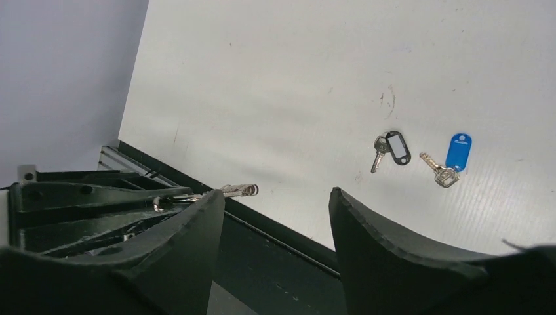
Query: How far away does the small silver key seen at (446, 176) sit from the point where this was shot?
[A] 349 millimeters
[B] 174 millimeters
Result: [A]
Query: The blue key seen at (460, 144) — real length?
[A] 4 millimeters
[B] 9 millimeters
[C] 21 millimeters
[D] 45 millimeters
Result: [D]
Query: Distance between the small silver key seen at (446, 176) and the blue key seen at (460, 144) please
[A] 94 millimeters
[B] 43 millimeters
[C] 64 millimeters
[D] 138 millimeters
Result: [B]
